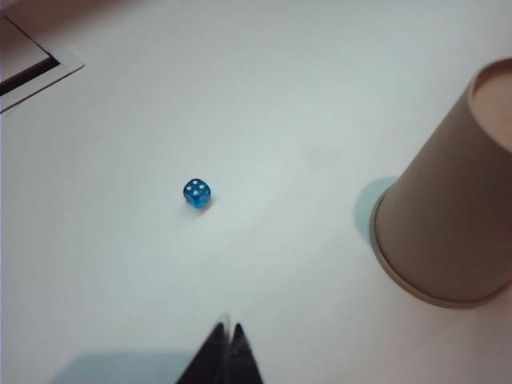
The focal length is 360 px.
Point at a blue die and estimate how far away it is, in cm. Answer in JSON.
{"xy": [196, 191], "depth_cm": 20.0}
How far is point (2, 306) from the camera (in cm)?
17.8
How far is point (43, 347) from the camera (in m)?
0.168
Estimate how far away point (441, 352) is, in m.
0.166
